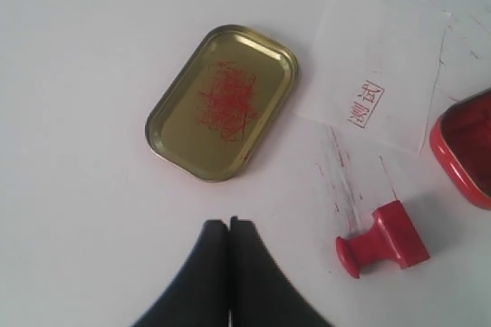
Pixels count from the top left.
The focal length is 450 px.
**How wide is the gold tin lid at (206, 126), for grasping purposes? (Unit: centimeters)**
around 8.6 cm

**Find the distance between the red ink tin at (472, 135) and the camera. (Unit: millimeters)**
around 337 mm

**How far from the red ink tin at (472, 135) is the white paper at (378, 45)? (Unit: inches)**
around 4.1 in

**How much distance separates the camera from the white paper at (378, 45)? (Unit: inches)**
around 15.0 in

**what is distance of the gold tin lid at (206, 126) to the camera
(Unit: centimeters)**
around 34.9 cm

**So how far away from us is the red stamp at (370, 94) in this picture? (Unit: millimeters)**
around 360 mm

